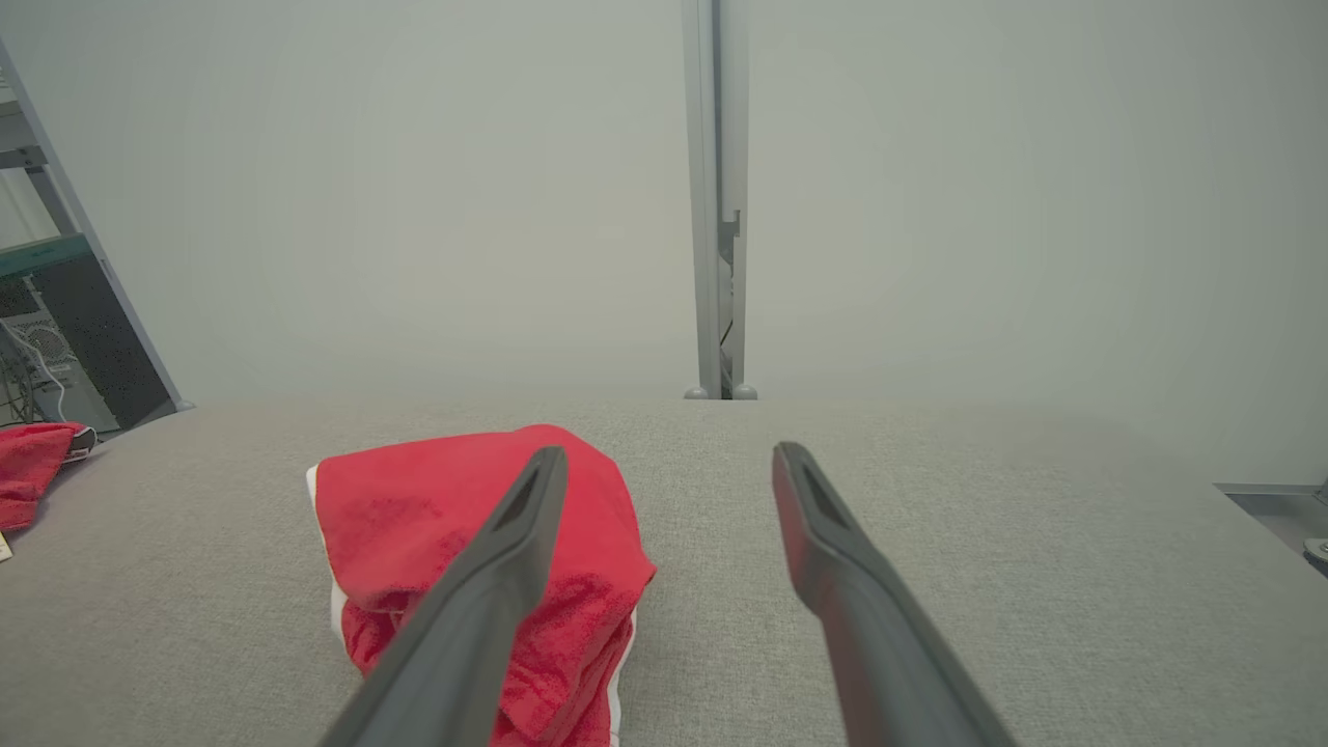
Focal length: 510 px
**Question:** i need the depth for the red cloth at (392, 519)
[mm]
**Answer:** 216 mm, roughly.

